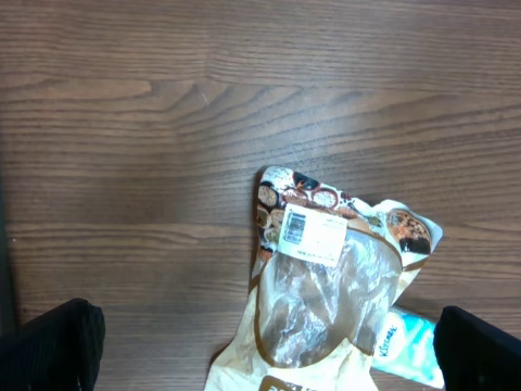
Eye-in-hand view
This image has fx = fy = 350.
- How far does the arm still need to advance before the fingertips are even with the pale green packet? In centimetres, please.
- Approx. 14.2 cm.
- In the photo, does the snack bag at (x=345, y=250) appear to the left of the hand?
- No.
- How far do the fingertips need to slide left or right to match up with the pale green packet? In centimetres, please.
- 12.1 cm right.
- What lateral offset separates the white barcode label from the gripper's fingertips? In centimetres, please.
- 3.6 cm right.
- Is the white barcode label still farther away than 10 cm along the line the tool tip is pointing?
- Yes.
- Forward gap along the gripper's axis between gripper tips and the snack bag at (x=345, y=250)? In centimetres, please.
- Approx. 15.5 cm.
